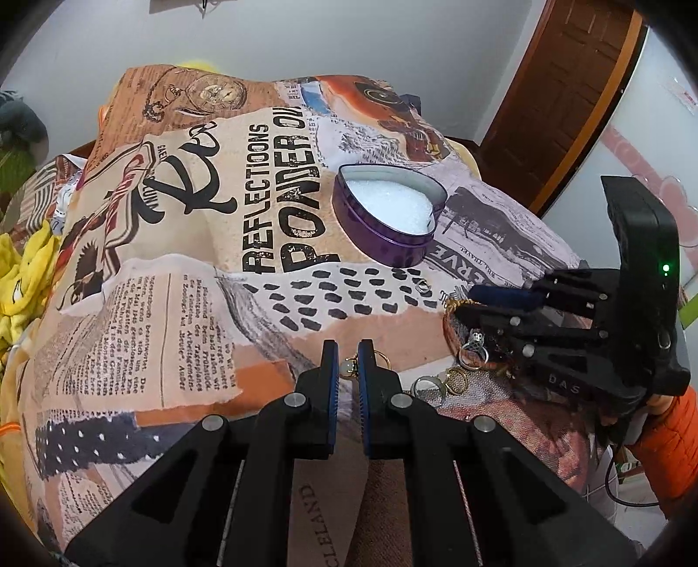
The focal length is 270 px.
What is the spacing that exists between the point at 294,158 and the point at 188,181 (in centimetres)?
11.0

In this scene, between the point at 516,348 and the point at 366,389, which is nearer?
the point at 366,389

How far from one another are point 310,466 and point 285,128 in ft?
1.060

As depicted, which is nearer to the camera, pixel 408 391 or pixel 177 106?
pixel 408 391

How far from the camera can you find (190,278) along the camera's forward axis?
0.132 metres

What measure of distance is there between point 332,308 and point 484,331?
10.3cm

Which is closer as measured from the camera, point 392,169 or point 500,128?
point 392,169

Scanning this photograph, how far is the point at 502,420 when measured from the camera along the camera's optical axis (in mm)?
130

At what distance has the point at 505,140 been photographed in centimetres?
158.2

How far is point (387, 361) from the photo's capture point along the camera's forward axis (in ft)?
0.491

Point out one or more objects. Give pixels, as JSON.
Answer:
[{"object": "wooden door", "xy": [563, 83]}, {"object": "purple heart-shaped tin", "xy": [388, 218]}, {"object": "gold ring", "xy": [349, 367]}]

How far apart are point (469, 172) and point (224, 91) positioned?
0.477 meters

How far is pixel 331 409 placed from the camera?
0.077 metres

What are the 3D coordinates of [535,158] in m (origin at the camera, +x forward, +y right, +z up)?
(1.387, 1.296, 0.854)

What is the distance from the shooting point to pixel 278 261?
7.20 inches

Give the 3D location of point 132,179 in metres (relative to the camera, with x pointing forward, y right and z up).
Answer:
(0.213, -0.247, 0.115)

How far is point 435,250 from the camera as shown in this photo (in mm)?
221

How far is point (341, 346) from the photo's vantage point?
0.145 metres
